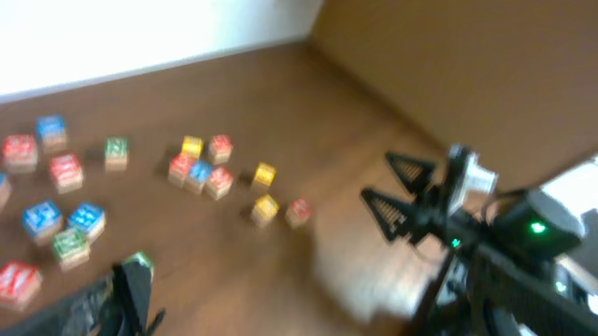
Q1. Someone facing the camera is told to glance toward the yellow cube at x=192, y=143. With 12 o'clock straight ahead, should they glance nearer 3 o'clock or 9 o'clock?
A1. 3 o'clock.

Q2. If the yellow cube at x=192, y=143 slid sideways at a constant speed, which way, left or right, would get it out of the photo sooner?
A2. Left.

